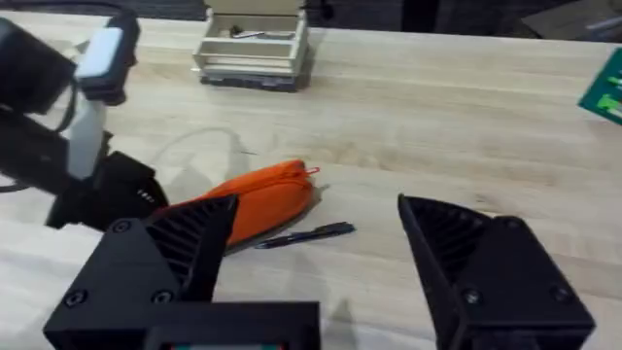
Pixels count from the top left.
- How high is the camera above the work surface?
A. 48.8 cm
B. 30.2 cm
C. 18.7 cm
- A
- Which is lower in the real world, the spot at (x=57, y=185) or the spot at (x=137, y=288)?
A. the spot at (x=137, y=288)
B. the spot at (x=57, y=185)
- B
